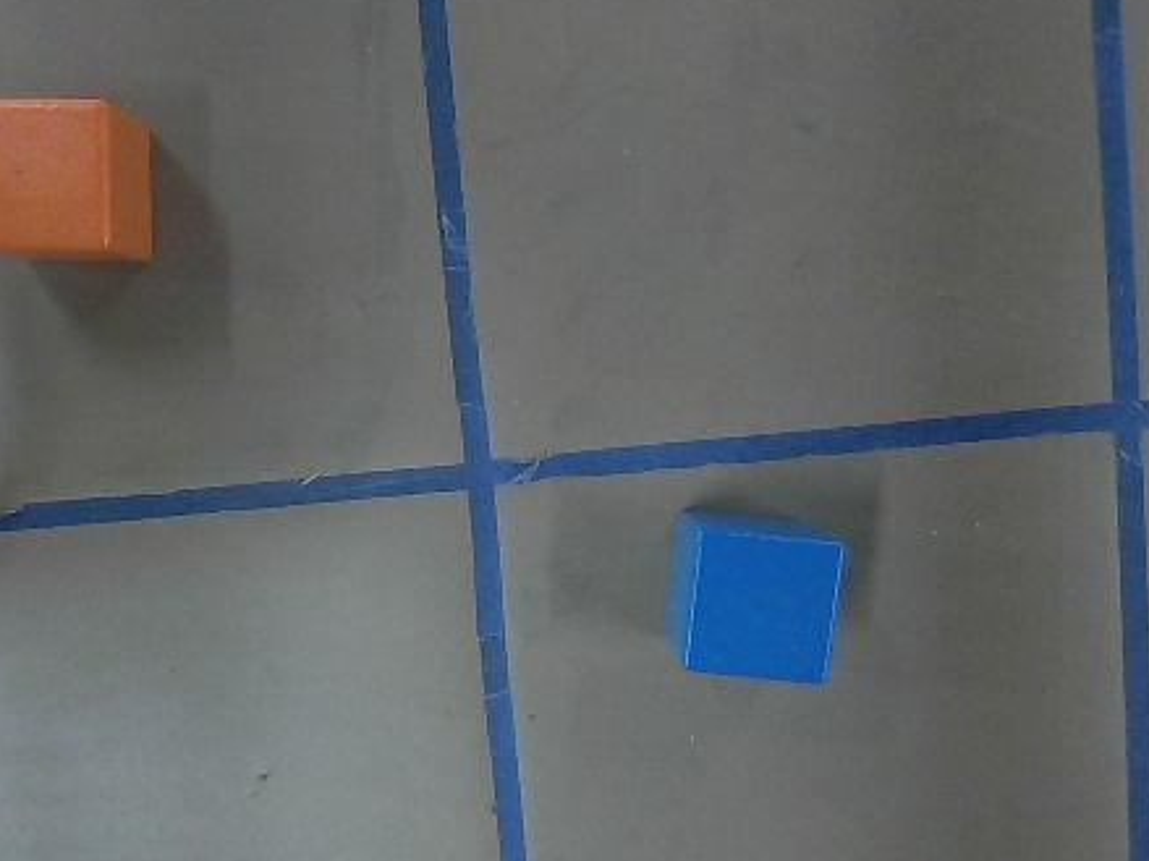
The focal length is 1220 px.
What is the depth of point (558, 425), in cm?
45.1
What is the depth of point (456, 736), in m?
0.465
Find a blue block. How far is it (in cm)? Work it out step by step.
Location: (755, 582)
Opposite edges: (744, 675), (763, 519)
Size in the image = √((763 - 744)² + (675 - 519)²) = 157 px
Actual size ≈ 5.2 cm
Depth = focal length · actual size / size in the image = 1220 · 5.2 / 157 = 40.4 cm
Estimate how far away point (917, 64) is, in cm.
43.2
